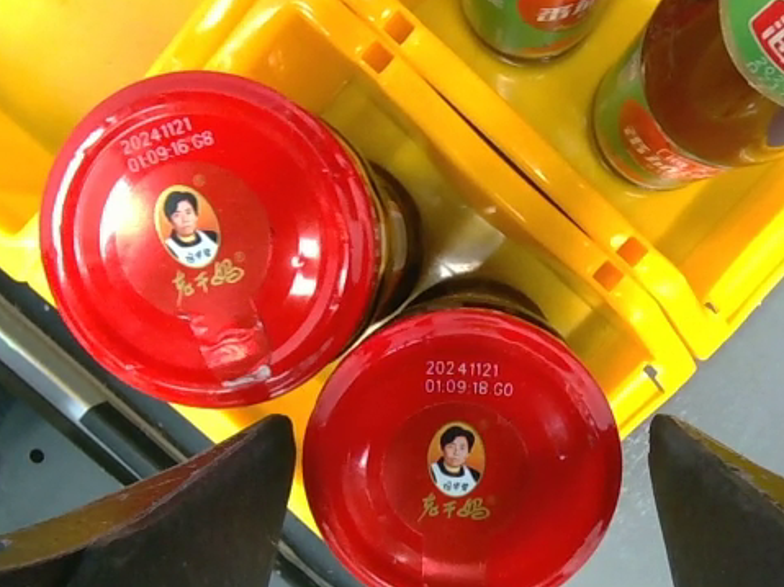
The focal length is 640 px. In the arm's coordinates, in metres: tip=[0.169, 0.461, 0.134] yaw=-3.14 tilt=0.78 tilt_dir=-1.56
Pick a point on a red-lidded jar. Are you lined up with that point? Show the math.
Red-lidded jar: pixel (226, 246)
Spot straight below the gripper: (469, 427)
Gap right in the image ≈ -0.045 m
Gap up in the image ≈ 0.040 m
Image right, in the arm's axes = (cos(yaw), sin(yaw)) = (cos(-3.14), sin(-3.14)) = (-1.000, -0.002)
Image up, in the arm's axes = (-sin(yaw), cos(yaw)) = (0.002, -1.000)
Move = gap right * image right + gap up * image up = -0.045 * (-1.000, -0.002) + 0.040 * (0.002, -1.000) = (0.045, -0.040) m
New position = tip + move = (0.169, 0.461) + (0.045, -0.040) = (0.214, 0.421) m
Distance to move = sqrt(0.045^2 + (-0.040)^2) = 0.060 m
Lined up (within 0.02 m)? 0.060 >= 0.02, so no
